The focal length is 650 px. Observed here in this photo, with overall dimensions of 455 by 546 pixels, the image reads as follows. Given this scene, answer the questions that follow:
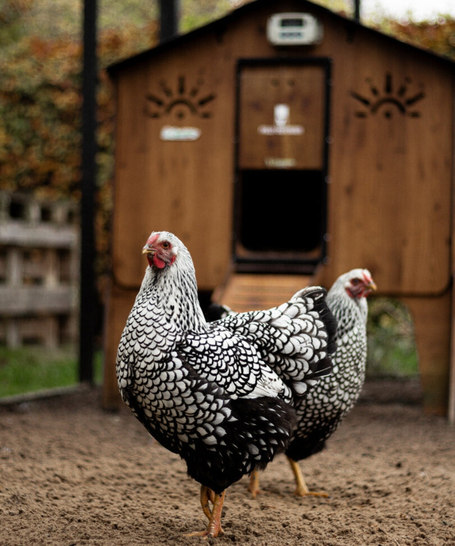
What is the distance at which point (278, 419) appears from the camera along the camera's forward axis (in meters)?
2.41

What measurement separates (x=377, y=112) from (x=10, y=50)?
222 inches

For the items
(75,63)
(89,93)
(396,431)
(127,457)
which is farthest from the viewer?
(75,63)

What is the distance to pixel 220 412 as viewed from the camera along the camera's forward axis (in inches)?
89.7

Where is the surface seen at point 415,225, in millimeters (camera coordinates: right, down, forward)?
(1384, -348, 4785)

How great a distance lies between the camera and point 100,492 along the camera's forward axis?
2.99 metres

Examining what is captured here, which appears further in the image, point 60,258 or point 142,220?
point 60,258

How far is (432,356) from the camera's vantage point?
15.9 ft

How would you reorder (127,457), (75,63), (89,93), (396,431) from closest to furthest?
(127,457) → (396,431) → (89,93) → (75,63)

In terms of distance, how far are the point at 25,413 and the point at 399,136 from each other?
347 centimetres

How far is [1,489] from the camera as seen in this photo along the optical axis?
9.41 ft

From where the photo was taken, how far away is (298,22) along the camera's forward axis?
4.81 metres

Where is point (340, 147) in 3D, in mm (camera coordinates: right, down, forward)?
(842, -931, 4832)

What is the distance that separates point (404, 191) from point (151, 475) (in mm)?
2771

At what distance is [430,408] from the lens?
4875mm

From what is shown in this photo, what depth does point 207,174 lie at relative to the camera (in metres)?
4.93

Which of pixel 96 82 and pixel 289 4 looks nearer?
pixel 289 4

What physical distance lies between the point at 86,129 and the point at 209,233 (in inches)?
67.0

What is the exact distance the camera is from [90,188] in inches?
225

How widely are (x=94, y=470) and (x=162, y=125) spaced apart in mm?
2691

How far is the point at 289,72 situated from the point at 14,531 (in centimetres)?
368

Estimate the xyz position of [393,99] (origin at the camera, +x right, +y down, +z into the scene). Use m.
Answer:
(1.23, -1.28, 4.81)

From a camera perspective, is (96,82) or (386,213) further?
(96,82)
